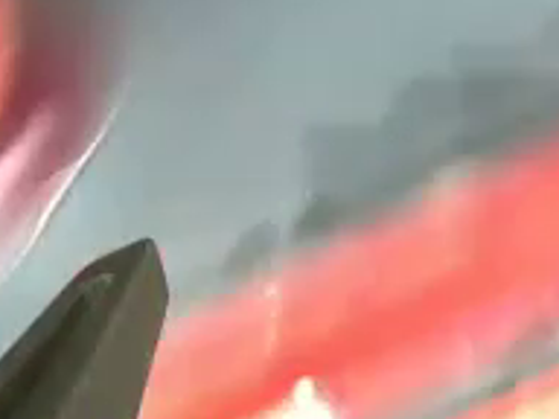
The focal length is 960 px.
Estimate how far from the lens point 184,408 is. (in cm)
22.7 centimetres from the camera.

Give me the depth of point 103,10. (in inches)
That's 9.8 inches.

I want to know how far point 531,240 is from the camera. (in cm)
About 21.7 centimetres from the camera.

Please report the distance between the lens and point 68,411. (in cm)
Close to 9.9 centimetres.

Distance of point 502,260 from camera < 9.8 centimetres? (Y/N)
N

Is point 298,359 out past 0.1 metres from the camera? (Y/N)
Y

